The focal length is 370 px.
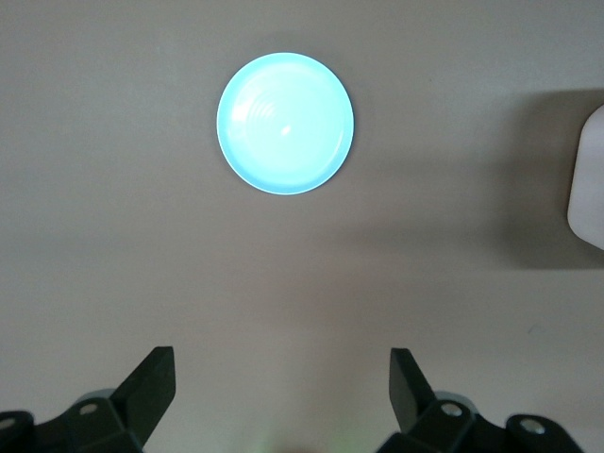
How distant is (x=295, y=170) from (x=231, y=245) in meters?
0.15

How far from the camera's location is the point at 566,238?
1.787 feet

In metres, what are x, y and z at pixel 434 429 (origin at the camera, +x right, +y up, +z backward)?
(0.034, -0.052, -0.095)

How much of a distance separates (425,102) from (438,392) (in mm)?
473

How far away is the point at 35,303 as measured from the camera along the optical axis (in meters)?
0.60

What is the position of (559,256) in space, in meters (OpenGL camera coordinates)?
(0.387, -0.039, -0.552)

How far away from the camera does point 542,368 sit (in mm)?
603

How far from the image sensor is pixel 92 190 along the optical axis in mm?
545

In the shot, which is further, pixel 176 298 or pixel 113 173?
pixel 176 298

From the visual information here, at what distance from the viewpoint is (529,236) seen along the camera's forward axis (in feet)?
1.79

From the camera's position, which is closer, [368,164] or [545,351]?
[368,164]

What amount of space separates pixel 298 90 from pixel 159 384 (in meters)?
0.44

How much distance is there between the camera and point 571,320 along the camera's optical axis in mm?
579

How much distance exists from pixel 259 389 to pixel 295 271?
22.8cm

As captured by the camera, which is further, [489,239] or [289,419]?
[289,419]

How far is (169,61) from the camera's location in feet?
1.63

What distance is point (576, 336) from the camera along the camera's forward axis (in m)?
0.59

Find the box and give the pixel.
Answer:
(591, 179)

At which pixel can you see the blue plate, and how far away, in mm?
[285,124], 507 mm
